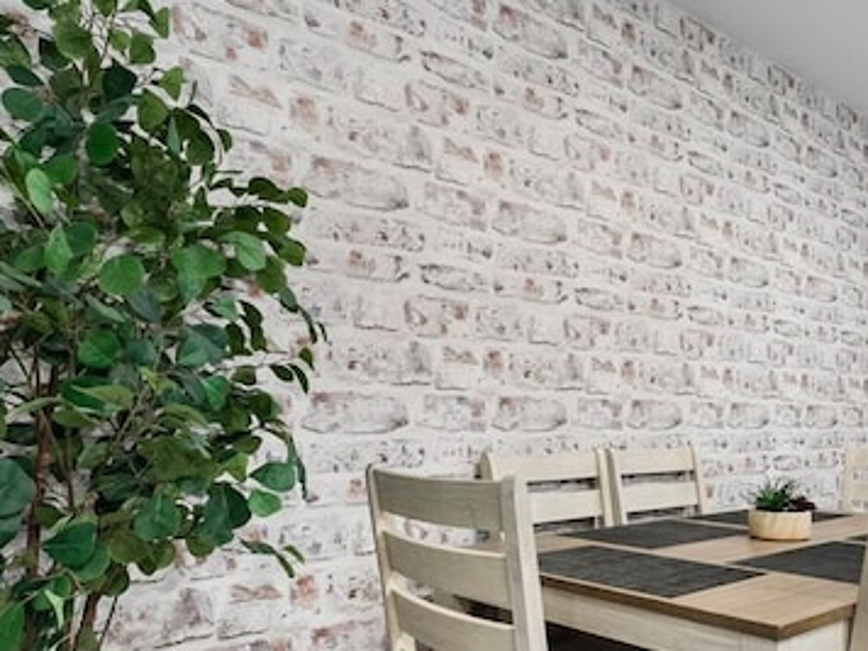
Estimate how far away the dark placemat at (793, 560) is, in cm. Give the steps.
Endpoints: (737, 563), (861, 577)
Actual span ≈ 27.8 cm
Span in pixels = √((861 − 737)² + (577 − 563)²) = 125 px
Focal length ≈ 770 px
Depth = focal length × actual span / span in pixels = 770 × 27.8 / 125 = 171.2 cm
